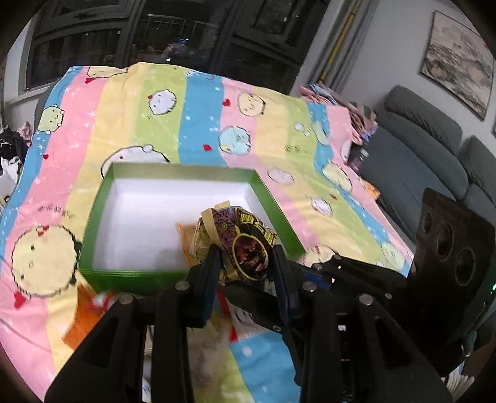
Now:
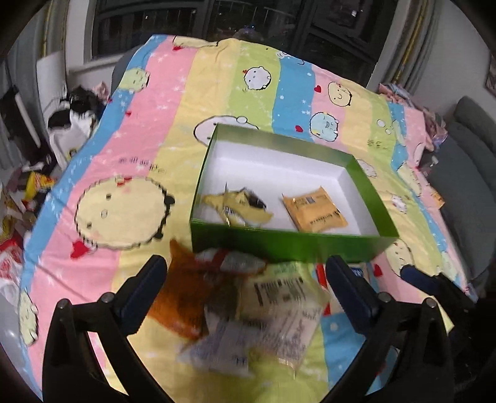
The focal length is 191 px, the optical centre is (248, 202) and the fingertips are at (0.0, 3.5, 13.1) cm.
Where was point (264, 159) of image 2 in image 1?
[163, 189]
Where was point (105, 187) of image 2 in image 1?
[29, 238]
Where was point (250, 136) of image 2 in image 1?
[146, 170]
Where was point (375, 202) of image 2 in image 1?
[277, 214]
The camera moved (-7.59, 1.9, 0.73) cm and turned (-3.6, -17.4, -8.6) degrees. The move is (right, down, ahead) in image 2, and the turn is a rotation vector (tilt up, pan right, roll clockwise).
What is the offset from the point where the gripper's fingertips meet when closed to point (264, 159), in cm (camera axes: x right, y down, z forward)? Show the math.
Match in image 1: (163, 189)
Lens distortion: too large to triangulate
Depth ≈ 33.8 cm
Right of the camera ≈ 2.8 cm
Down from the camera ≈ -7.9 cm
From the fingertips = (right, down, depth) − fingertips = (2.8, -7.9, 33.8) − (0.0, 3.5, 13.1) = (2.8, -11.4, 20.7) cm
If I closed now, would that point be between the fingertips? no
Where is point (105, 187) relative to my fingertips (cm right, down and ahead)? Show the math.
Match in image 1: (29, 238)
Lens distortion: too large to triangulate
Depth ≈ 22.5 cm
Right of the camera ≈ -21.5 cm
Down from the camera ≈ -2.3 cm
From the fingertips = (right, down, depth) − fingertips = (-21.5, -2.3, 22.5) − (0.0, 3.5, 13.1) = (-21.5, -5.8, 9.4) cm
If I closed now, would that point be between the fingertips? no
